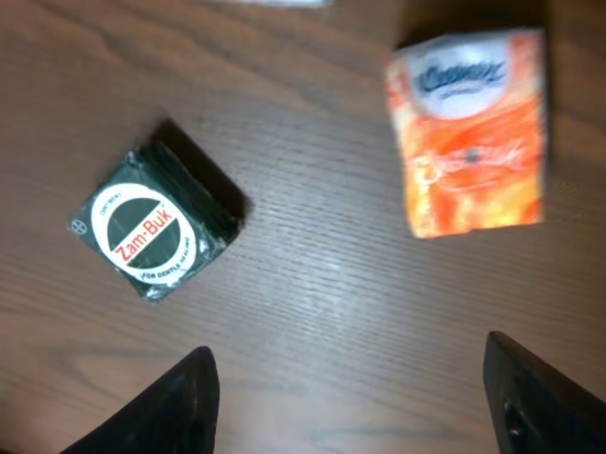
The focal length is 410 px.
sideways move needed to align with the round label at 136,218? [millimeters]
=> 99 millimeters left or so.
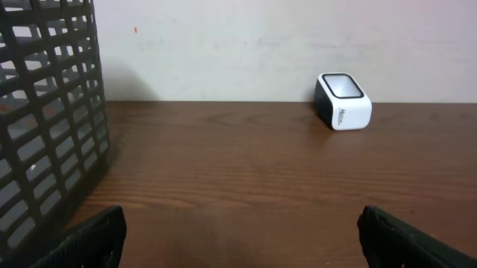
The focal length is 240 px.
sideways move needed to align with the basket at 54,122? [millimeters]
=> 185 millimeters left or so.
